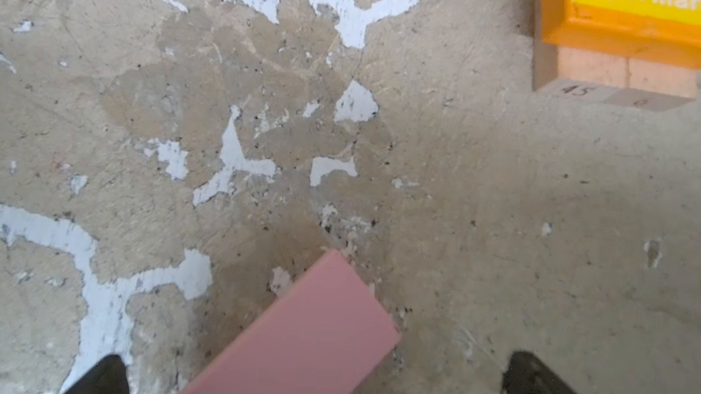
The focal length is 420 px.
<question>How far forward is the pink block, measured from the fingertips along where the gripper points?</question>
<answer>0.8 centimetres</answer>
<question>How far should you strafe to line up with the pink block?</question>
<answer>0.7 centimetres to the left</answer>
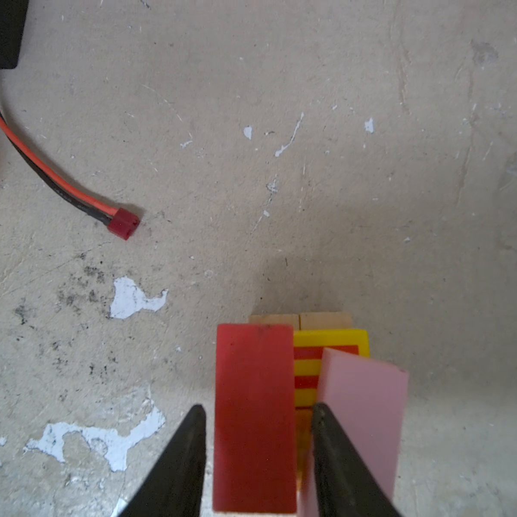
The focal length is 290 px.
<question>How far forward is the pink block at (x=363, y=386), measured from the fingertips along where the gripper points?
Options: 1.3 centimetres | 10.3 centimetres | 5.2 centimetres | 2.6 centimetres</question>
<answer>1.3 centimetres</answer>
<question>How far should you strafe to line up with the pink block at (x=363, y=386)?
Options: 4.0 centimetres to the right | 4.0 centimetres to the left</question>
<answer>4.0 centimetres to the right</answer>
